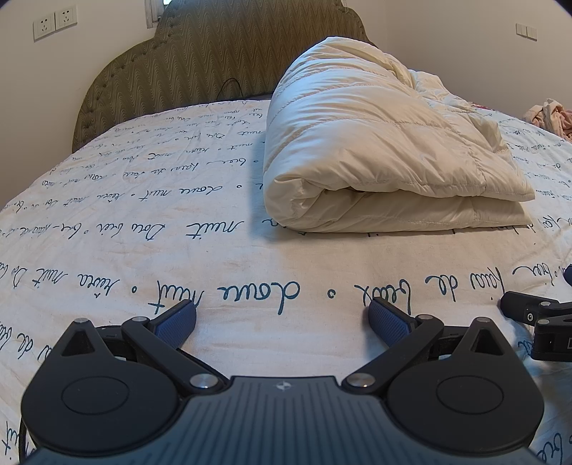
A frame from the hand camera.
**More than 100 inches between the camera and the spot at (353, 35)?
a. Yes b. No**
b

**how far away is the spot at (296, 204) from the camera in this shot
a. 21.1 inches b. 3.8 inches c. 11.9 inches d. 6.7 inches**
d

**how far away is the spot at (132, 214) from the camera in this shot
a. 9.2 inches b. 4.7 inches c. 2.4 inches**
a

